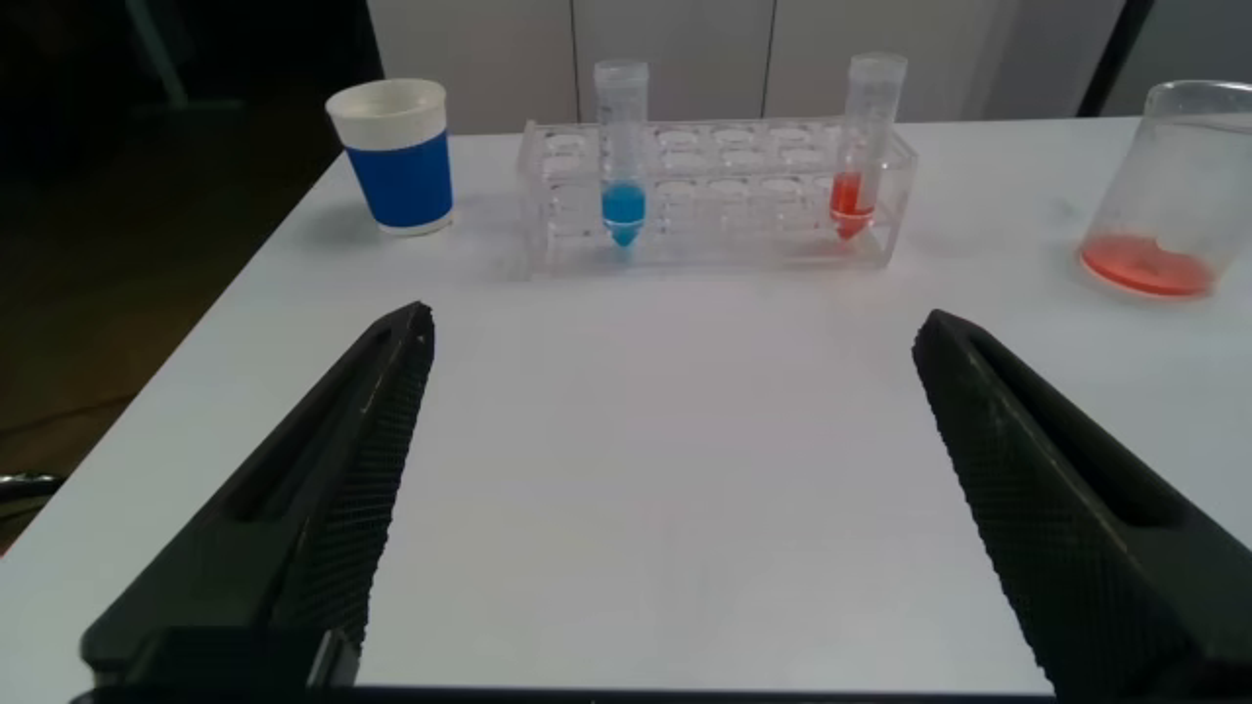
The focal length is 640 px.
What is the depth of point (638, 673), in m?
0.22
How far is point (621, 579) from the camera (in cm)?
24.9
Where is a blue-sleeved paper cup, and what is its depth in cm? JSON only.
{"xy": [380, 149], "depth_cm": 41.3}
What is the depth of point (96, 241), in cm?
205.9
